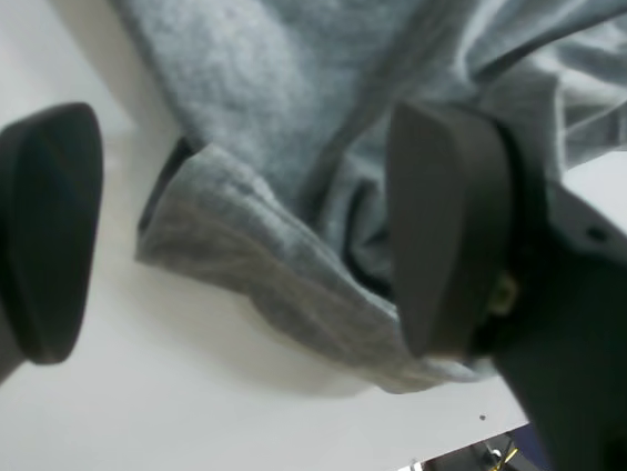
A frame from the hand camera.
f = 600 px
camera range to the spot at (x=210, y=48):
20.5 cm
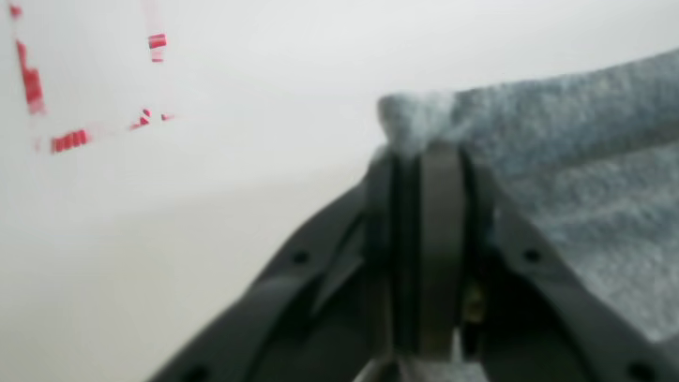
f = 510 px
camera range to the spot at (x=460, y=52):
21.7 cm
